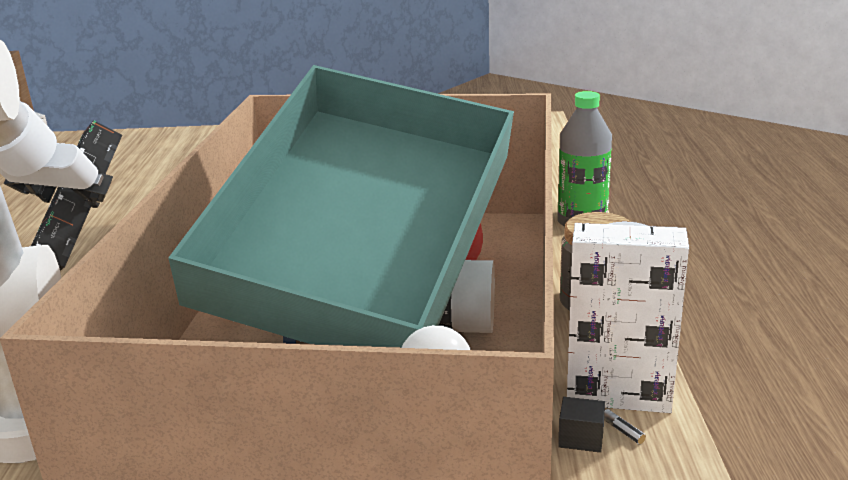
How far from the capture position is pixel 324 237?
33.99 inches

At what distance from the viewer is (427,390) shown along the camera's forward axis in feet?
1.982

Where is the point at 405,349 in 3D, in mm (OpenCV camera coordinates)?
(-13, 75, 596)

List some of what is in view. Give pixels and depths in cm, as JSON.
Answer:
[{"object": "battery", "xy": [624, 427], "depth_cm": 76.1}]

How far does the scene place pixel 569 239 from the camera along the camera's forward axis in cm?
91.9

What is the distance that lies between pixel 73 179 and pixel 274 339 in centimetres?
29.8

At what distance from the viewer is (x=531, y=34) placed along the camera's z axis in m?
4.642

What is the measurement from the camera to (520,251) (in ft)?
3.556

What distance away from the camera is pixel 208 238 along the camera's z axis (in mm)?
811

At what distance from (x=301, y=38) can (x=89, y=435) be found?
3.289 m

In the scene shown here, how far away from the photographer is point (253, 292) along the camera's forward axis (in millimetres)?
747

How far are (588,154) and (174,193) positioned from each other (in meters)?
0.505

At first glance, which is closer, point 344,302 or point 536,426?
point 536,426

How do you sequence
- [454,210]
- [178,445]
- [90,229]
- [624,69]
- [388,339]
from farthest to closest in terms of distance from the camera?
[624,69], [90,229], [454,210], [388,339], [178,445]

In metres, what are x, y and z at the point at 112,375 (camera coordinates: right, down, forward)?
(-0.228, 0.099, 0.634)

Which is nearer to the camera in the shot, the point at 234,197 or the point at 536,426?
the point at 536,426

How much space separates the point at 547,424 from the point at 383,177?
0.403 m

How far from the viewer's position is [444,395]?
604mm
